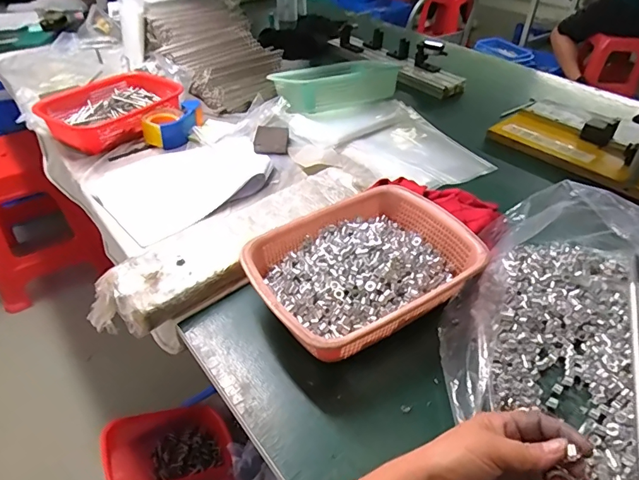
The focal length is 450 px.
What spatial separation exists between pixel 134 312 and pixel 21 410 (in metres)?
1.185

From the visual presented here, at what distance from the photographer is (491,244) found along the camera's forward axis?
646 mm

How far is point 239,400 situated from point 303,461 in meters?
0.100

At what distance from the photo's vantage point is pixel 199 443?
3.642 feet

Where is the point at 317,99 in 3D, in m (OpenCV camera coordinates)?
(-0.003, -0.308, 0.980)

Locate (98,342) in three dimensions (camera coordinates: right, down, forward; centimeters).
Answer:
(-68.9, 31.9, 139.5)

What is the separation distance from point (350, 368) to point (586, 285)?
13.51 inches

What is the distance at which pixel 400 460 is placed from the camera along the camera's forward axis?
1.230 feet

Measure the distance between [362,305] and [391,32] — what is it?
40.82 inches

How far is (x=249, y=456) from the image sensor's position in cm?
102.3

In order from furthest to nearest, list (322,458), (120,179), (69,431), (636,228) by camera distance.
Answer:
(69,431)
(120,179)
(636,228)
(322,458)

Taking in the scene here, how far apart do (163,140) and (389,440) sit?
755mm

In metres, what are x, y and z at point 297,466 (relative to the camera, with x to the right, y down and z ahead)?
(-0.023, 0.230, 0.453)

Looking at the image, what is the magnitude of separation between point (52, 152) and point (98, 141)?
0.608 ft

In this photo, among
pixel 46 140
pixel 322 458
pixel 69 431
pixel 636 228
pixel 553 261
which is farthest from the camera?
pixel 69 431

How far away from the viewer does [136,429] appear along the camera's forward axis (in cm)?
108.2

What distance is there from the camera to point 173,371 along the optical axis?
1.515 m

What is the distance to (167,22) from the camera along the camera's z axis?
1.232m

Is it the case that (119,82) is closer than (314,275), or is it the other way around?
(314,275)

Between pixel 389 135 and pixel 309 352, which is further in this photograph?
pixel 389 135

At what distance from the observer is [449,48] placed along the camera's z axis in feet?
3.808

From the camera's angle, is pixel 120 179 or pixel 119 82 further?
pixel 119 82

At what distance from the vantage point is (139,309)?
55.7 centimetres
